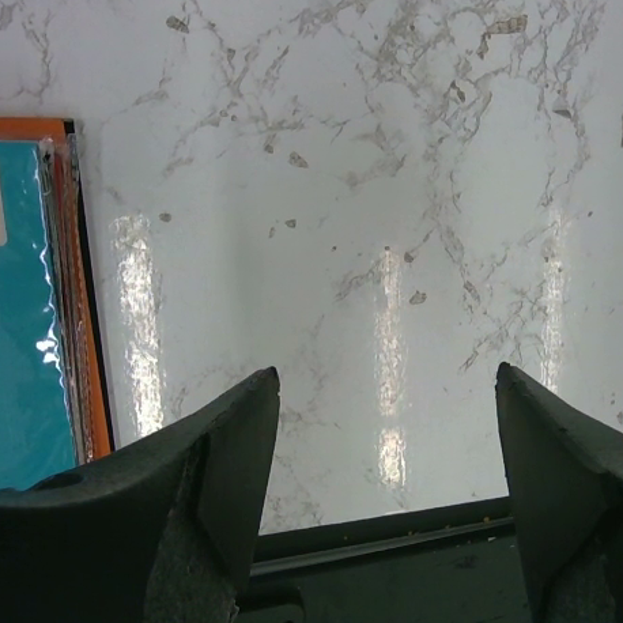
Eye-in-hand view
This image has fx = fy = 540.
Do we move right or left to line up with the blue book?
left
tcp to the blue book along the approach axis, how far
A rough figure will do.
approximately 26 millimeters
